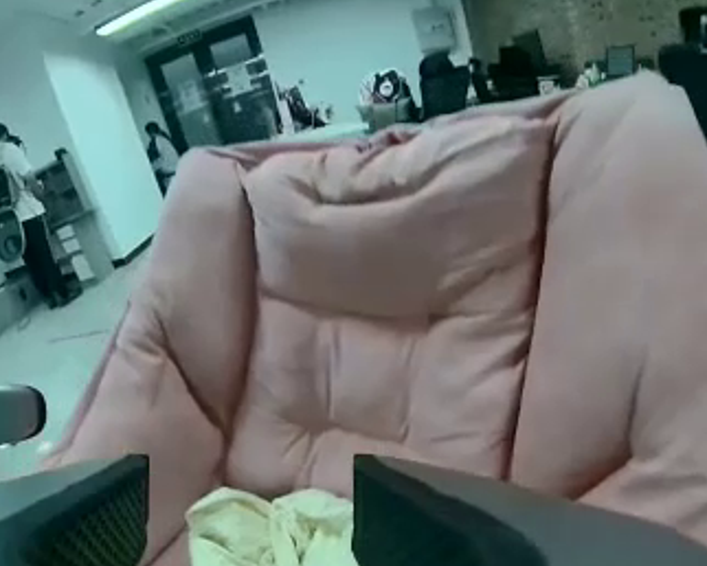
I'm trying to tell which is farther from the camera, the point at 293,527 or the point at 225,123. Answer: point at 225,123
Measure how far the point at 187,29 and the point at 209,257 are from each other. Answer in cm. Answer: 502.5
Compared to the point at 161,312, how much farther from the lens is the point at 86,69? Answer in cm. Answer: 219.7
